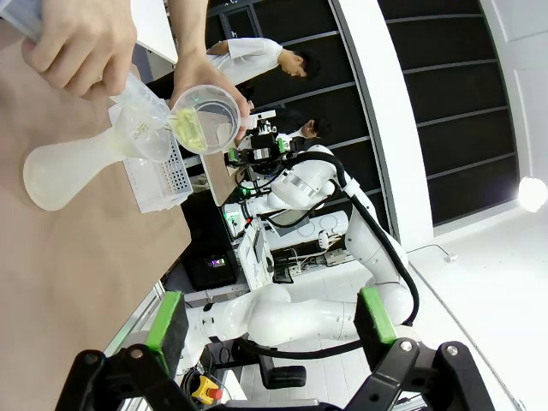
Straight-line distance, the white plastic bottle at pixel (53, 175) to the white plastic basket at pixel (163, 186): 35.3 centimetres.
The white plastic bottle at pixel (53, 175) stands 15.6 centimetres high.
